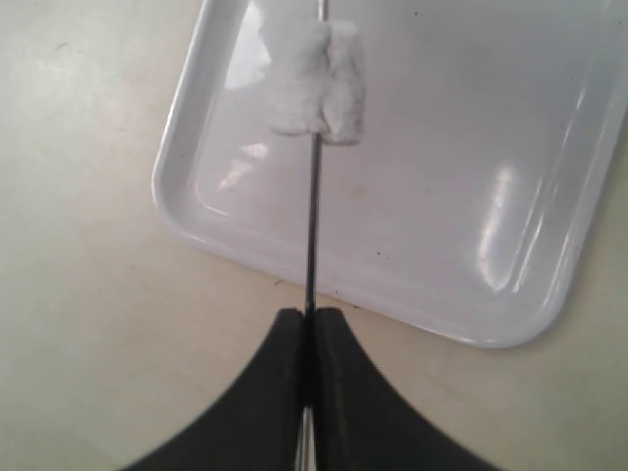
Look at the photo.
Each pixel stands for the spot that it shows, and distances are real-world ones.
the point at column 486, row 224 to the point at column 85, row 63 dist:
22.4 cm
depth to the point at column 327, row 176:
23.2 cm
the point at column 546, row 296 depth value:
20.4 cm
